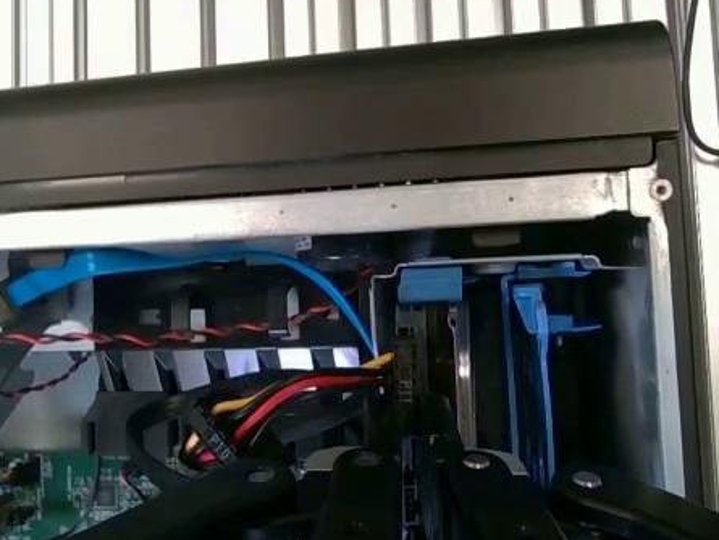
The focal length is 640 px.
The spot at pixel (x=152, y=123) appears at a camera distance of 6.5 inches.
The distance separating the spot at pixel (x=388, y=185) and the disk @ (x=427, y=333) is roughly 1.7 inches.
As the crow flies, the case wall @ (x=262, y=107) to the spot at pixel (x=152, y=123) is 1.2 inches.
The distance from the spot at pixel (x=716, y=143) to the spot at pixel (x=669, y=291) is 7.8 inches.
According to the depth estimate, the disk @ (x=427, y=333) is 6.7 inches from the camera.
